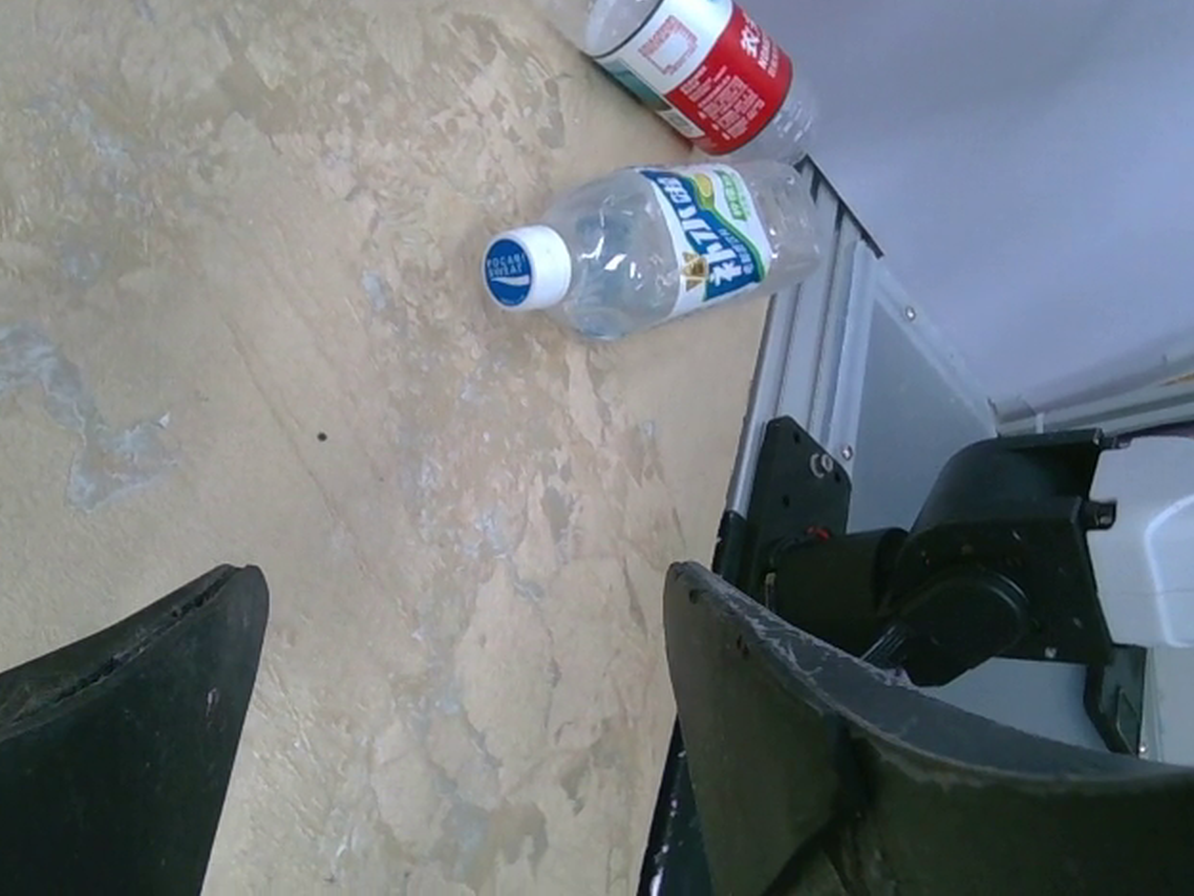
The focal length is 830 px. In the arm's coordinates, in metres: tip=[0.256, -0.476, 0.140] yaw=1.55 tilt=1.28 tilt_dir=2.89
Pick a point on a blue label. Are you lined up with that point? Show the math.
Blue label: at (505, 256)
Spot straight below the gripper: (219, 644)
Offset right in the image ≈ 0.073 m
Offset up in the image ≈ 0.141 m
Image right, in the arm's axes = (cos(yaw), sin(yaw)) = (cos(1.55), sin(1.55)) = (0.021, 1.000)
Image up, in the arm's axes = (-sin(yaw), cos(yaw)) = (-1.000, 0.021)
Move = offset right × image right + offset up × image up = 0.073 × (0.021, 1.000) + 0.141 × (-1.000, 0.021) = (-0.139, 0.076) m
Goal = tip + move = (0.256, -0.476) + (-0.139, 0.076) = (0.117, -0.400) m
Length of the move = √((-0.139)² + 0.076²) = 0.158 m
Lined up (within 0.02 m)? 0.158 ≥ 0.02, so no
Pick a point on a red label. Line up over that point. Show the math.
Red label: at (730, 94)
Spot straight below the gripper: (219, 644)
Offset right in the image ≈ 0.202 m
Offset up in the image ≈ 0.279 m
Image right, in the arm's axes = (cos(yaw), sin(yaw)) = (cos(1.55), sin(1.55)) = (0.021, 1.000)
Image up, in the arm's axes = (-sin(yaw), cos(yaw)) = (-1.000, 0.021)
Move = offset right × image right + offset up × image up = 0.202 × (0.021, 1.000) + 0.279 × (-1.000, 0.021) = (-0.275, 0.208) m
Goal = tip + move = (0.256, -0.476) + (-0.275, 0.208) = (-0.019, -0.268) m
Length of the move = √((-0.275)² + 0.208²) = 0.345 m
Lined up before the move (within 0.02 m)? 0.345 ≥ 0.02, so no
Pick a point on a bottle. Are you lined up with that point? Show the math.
Bottle: at (661, 241)
Spot straight below the gripper: (219, 644)
Offset right in the image ≈ 0.129 m
Offset up in the image ≈ 0.156 m
Image right, in the arm's axes = (cos(yaw), sin(yaw)) = (cos(1.55), sin(1.55)) = (0.021, 1.000)
Image up, in the arm's axes = (-sin(yaw), cos(yaw)) = (-1.000, 0.021)
Move = offset right × image right + offset up × image up = 0.129 × (0.021, 1.000) + 0.156 × (-1.000, 0.021) = (-0.153, 0.132) m
Goal = tip + move = (0.256, -0.476) + (-0.153, 0.132) = (0.103, -0.344) m
Length of the move = √((-0.153)² + 0.132²) = 0.202 m
Lined up (within 0.02 m)? 0.202 ≥ 0.02, so no
